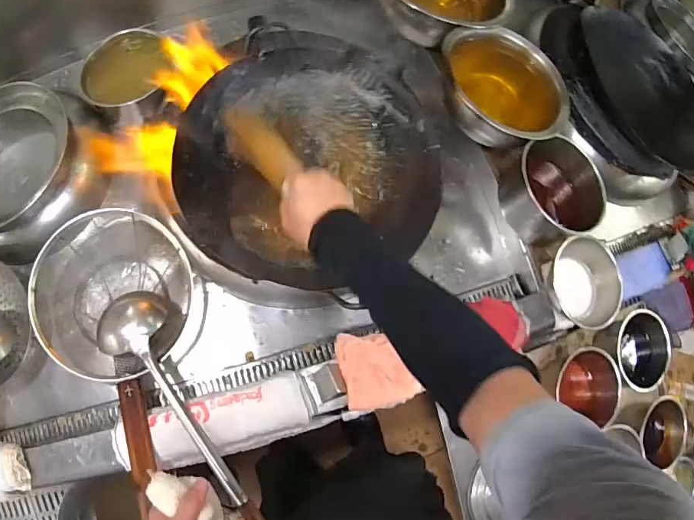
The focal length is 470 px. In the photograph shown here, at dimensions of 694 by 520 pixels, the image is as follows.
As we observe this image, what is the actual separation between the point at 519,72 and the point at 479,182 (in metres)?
0.246

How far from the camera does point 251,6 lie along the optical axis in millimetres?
1000

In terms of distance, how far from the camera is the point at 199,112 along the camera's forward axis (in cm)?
74.4

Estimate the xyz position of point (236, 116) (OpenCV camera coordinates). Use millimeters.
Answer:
(-185, -253, 781)

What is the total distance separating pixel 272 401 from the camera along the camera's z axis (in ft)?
2.243

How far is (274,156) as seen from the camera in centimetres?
71.9

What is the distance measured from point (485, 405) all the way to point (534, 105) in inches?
27.16

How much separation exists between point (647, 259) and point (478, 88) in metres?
0.525

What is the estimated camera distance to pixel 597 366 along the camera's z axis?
80.2cm

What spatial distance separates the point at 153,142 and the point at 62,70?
474mm

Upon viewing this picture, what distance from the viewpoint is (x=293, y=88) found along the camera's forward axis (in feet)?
2.706

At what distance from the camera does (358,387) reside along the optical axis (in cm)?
73.6

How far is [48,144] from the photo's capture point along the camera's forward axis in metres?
0.790

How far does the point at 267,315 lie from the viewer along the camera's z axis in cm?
83.0

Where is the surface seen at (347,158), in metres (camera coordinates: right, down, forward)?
(0.003, -0.181, 0.832)

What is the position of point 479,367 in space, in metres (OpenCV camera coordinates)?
(0.135, 0.103, 0.450)
